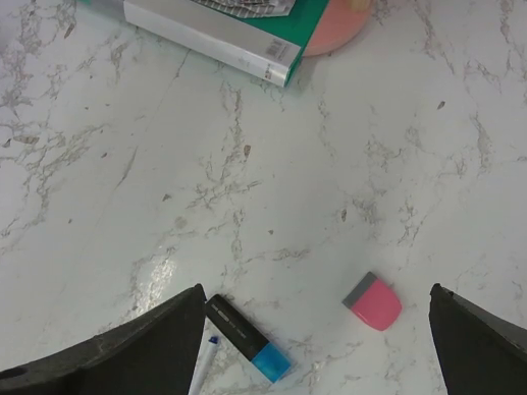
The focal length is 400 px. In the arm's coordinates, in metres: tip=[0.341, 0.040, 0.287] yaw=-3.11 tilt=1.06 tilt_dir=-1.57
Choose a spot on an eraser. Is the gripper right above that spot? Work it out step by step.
Eraser: pixel (373, 300)
Going straight down, the gripper lands at: (304, 314)
Gap right in the image ≈ 0.068 m
Gap up in the image ≈ 0.013 m
Image right, in the arm's axes = (cos(yaw), sin(yaw)) = (cos(-3.11), sin(-3.11)) = (-1.000, -0.032)
Image up, in the arm's axes = (-sin(yaw), cos(yaw)) = (0.032, -1.000)
Move = gap right × image right + gap up × image up = 0.068 × (-1.000, -0.032) + 0.013 × (0.032, -1.000) = (-0.068, -0.015) m
Target = tip + move = (0.341, 0.040) + (-0.068, -0.015) = (0.273, 0.025) m
Length of the move = √((-0.068)² + (-0.015)²) = 0.070 m
Lined up (within 0.02 m)? 0.070 ≥ 0.02, so no
